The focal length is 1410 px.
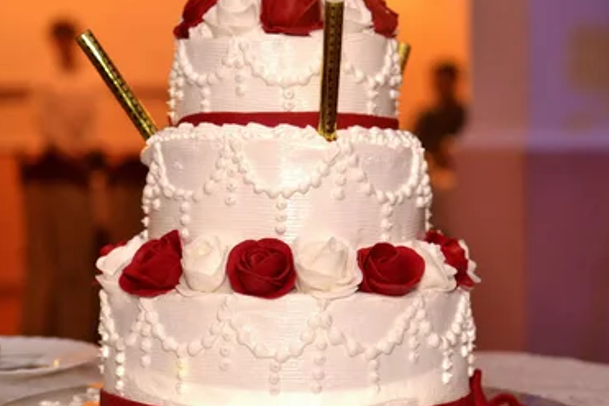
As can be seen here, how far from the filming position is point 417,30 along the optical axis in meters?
12.4

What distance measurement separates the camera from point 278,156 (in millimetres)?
1973

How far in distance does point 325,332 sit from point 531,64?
3.82m

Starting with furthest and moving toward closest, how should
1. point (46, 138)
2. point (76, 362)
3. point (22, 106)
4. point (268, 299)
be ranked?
1. point (22, 106)
2. point (46, 138)
3. point (76, 362)
4. point (268, 299)

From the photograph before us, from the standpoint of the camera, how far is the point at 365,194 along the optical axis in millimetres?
2009

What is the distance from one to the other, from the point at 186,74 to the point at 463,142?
12.6 ft

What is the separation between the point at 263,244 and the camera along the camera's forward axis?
1885 mm

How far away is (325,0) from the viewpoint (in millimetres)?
2013

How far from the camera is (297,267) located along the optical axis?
1.89 meters

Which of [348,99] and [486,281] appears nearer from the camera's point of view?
[348,99]

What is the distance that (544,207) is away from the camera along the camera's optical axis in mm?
5524

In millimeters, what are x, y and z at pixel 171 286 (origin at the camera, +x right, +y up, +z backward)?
(-183, -115, -1953)

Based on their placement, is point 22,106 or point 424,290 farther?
point 22,106

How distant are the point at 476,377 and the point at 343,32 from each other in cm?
56

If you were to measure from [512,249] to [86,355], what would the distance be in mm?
3271

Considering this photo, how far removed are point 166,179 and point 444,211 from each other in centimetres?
431

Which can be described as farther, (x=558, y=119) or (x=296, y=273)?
(x=558, y=119)

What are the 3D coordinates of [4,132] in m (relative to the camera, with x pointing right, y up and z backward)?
(-2.49, 0.58, -11.68)

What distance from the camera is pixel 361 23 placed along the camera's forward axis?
2.06 meters

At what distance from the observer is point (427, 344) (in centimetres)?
200

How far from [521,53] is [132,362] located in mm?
3822

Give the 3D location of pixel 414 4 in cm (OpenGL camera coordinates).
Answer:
(97, 175, -1241)

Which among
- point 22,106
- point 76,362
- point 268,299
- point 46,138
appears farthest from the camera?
point 22,106
